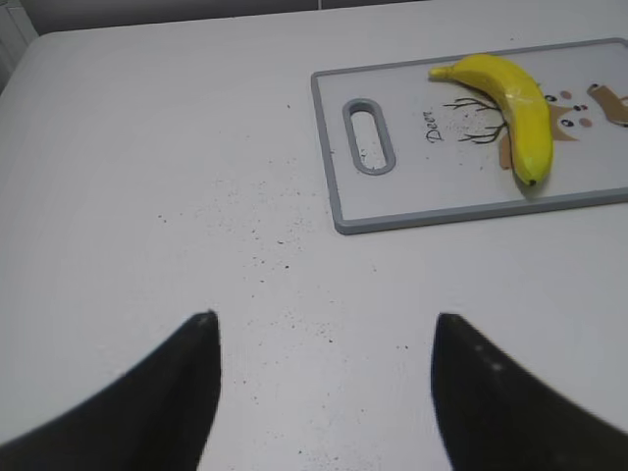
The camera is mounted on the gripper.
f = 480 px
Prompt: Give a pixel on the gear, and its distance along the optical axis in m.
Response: I can't find the gear in this picture.

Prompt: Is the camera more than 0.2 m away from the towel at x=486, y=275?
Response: I'd need a view that shows the towel, and this one doesn't.

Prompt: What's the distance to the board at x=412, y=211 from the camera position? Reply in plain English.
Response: Around 0.417 m.

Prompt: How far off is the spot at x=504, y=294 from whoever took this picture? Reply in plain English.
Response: The depth is 0.369 m.

